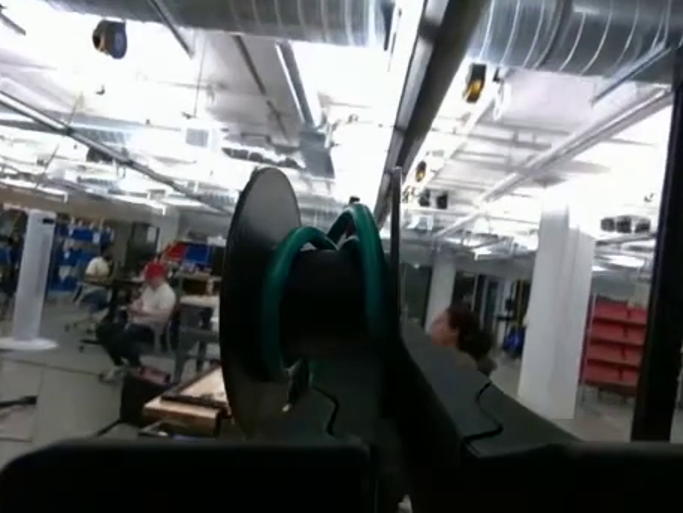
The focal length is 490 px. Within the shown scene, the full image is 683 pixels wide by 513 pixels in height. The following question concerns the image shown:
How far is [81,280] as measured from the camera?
5.642 metres

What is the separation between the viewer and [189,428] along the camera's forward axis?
214.2 cm

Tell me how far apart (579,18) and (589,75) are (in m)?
0.408

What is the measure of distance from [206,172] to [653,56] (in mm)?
4602

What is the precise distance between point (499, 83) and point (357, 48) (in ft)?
3.973

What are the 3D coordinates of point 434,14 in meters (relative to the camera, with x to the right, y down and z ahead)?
(0.334, -0.874, 1.750)

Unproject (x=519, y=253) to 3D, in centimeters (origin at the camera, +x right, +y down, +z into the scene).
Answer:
(205.3, -3.3, 559.8)

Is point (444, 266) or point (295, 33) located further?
point (444, 266)

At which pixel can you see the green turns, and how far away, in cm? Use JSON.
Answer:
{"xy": [374, 272], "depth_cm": 11.2}

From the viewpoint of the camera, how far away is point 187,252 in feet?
18.434

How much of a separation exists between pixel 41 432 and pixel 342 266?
162.77 inches

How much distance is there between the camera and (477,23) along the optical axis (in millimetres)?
1806

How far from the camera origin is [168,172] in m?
5.752

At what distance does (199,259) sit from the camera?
18.413 feet

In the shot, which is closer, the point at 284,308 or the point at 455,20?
the point at 284,308

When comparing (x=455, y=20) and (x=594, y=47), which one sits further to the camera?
(x=594, y=47)

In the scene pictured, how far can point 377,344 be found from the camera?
9.2cm

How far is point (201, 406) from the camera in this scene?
2244 millimetres
